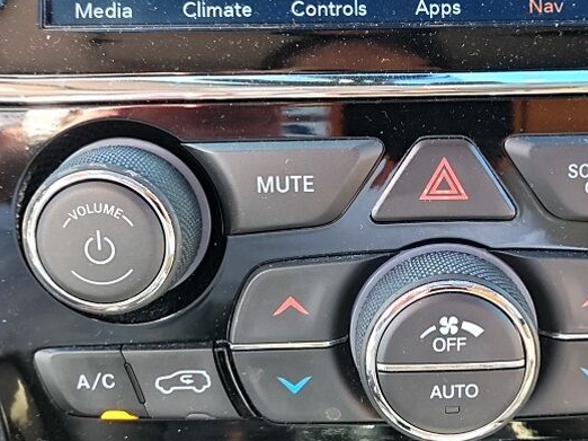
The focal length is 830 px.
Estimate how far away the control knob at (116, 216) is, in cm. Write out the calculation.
Opposite edges: (21, 226), (211, 226)
Physical size: about 4.1 cm
Size in the image = 211 - 21 = 190 px
Distance = focal length * physical size / size in the image = 830 * 4.1 / 190 = 17.9 cm
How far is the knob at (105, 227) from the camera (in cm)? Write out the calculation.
Opposite edges: (21, 227), (211, 227)
Physical size: about 4.1 cm
Size in the image = 211 - 21 = 190 px
Distance = focal length * physical size / size in the image = 830 * 4.1 / 190 = 17.9 cm
